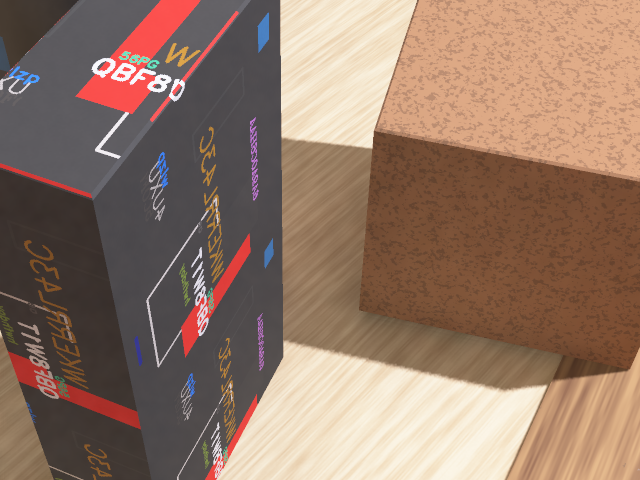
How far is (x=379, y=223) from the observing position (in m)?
0.351

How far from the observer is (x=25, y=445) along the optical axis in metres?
0.352

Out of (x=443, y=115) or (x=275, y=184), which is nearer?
(x=275, y=184)

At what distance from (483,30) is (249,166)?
0.397 ft

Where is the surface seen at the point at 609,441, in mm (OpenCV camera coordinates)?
(101, 70, 356)

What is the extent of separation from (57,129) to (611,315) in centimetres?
21.9

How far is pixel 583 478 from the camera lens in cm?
34.6

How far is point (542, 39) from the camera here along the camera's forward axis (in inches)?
13.86

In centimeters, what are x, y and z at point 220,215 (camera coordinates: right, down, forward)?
(-2.6, -0.6, 26.7)

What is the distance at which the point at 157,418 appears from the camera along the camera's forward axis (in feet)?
0.885

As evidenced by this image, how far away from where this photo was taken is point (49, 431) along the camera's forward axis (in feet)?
0.935

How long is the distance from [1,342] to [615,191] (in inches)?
8.91

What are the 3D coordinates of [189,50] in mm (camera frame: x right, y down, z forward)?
(-29, -42, 227)

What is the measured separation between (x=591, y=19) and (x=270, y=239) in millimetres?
143

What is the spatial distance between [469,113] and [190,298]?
0.116 meters

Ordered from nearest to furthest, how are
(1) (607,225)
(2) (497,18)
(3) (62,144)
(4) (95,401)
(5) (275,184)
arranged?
(3) (62,144), (4) (95,401), (5) (275,184), (1) (607,225), (2) (497,18)

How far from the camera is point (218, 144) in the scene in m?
0.250

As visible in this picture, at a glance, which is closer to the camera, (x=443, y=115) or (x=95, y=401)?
(x=95, y=401)

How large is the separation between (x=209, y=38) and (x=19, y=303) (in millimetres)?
76

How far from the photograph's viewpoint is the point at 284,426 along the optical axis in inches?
14.15

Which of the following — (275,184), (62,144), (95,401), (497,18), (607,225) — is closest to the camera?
(62,144)

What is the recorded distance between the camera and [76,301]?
227 millimetres
